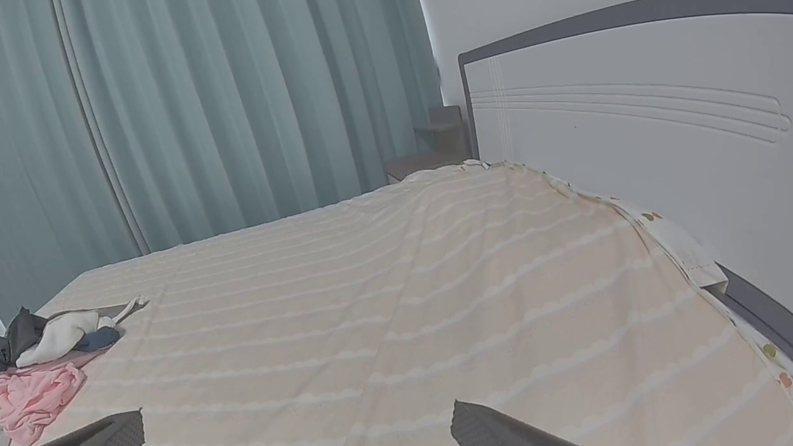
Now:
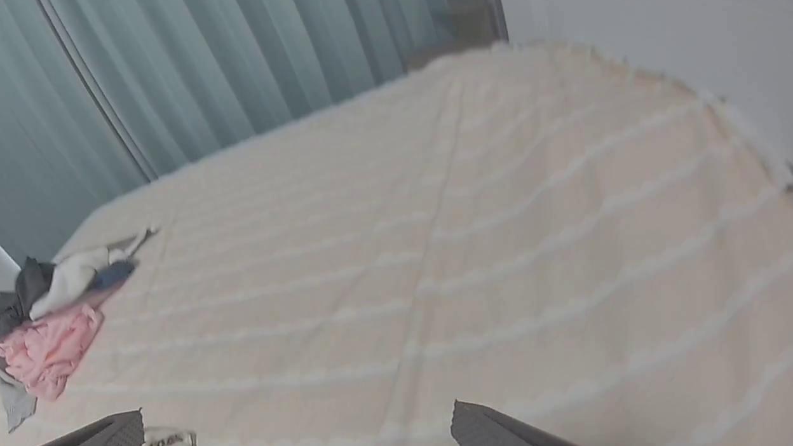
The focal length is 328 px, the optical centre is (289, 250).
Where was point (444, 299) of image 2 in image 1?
[388, 390]
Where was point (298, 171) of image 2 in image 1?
[280, 266]
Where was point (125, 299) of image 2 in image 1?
[109, 364]
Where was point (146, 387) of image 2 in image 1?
hidden
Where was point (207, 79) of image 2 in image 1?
[207, 167]
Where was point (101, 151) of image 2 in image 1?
[99, 216]
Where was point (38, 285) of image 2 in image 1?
[29, 336]
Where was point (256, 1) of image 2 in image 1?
[260, 104]
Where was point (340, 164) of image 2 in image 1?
[317, 265]
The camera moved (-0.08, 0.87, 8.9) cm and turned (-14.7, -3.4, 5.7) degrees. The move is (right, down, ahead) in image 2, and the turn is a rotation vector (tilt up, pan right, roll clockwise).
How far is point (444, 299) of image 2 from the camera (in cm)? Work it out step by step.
In image 1: (388, 390)
Lens distortion: too large to triangulate
Estimated depth ≈ 33.6 cm
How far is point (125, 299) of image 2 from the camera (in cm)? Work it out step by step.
In image 1: (109, 364)
Lens distortion: too large to triangulate
Estimated depth ≈ 66.5 cm
